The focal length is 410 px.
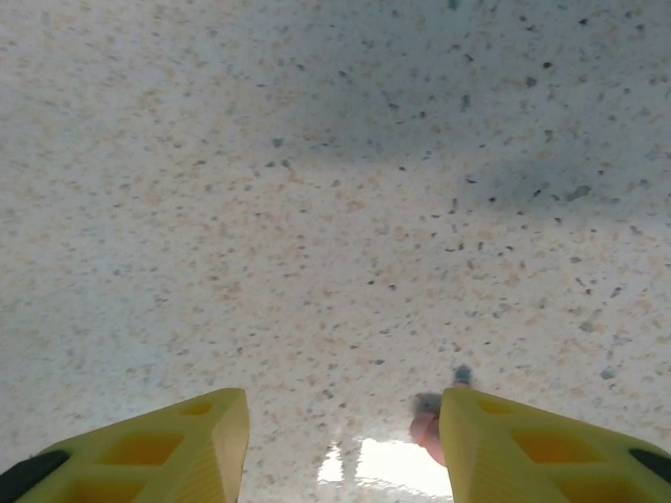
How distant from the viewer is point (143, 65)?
0.181 meters

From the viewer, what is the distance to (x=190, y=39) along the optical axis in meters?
0.170

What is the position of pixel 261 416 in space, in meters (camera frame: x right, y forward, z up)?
(-0.034, 0.187, -0.074)

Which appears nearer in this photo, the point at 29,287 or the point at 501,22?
the point at 501,22

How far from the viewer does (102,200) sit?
0.201 m

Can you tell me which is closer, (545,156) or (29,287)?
(545,156)

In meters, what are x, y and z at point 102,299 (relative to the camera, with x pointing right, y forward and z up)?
(-0.122, 0.212, -0.023)

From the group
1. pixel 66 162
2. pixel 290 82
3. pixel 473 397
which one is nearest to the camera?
pixel 473 397

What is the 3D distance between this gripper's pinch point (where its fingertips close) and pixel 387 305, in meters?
0.069

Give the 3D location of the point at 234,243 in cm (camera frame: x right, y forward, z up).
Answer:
(-4.4, 17.8, 0.5)

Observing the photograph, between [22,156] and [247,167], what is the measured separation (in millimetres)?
139

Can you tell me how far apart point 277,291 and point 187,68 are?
0.102m

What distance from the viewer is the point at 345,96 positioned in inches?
5.97

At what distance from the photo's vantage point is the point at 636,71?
0.394ft

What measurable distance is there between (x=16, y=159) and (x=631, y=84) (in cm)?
27.8

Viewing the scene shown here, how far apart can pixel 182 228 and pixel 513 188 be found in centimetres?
13.9

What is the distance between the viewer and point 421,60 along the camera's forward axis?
140 mm

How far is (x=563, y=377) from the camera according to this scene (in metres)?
0.140

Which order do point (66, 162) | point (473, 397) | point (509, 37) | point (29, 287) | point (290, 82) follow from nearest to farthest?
point (473, 397) < point (509, 37) < point (290, 82) < point (66, 162) < point (29, 287)

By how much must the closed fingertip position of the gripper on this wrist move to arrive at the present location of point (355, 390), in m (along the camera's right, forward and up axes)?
(0.006, 0.075, -0.021)

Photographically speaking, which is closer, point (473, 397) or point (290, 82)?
point (473, 397)

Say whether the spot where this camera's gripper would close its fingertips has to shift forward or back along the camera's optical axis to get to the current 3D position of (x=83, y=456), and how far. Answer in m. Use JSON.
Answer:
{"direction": "back", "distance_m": 0.031}

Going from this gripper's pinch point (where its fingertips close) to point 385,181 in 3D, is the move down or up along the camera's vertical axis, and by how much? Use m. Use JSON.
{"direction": "up", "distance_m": 0.062}

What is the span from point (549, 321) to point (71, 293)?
230mm

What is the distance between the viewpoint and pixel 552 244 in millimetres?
135

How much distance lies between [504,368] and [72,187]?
21.7 centimetres

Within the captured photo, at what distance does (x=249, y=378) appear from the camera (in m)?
0.186
